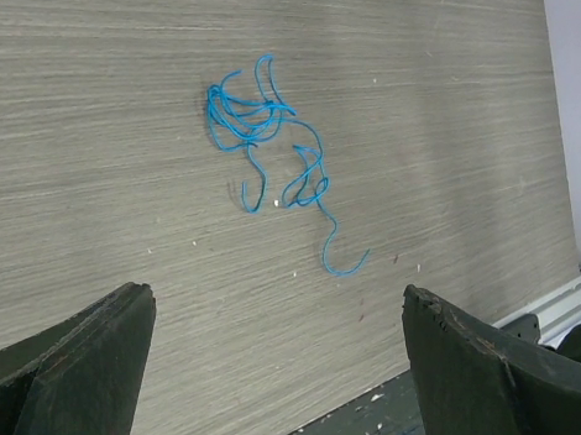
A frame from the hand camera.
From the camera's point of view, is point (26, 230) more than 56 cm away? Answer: No.
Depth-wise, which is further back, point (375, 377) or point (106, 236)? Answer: Between point (375, 377) and point (106, 236), the one lying at greater depth is point (375, 377).
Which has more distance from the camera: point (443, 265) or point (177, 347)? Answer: Measured from the camera, the farther of point (177, 347) and point (443, 265) is point (443, 265).
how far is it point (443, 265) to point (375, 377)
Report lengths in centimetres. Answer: Going straight from point (443, 265) to point (375, 377) covers 14.9 cm.
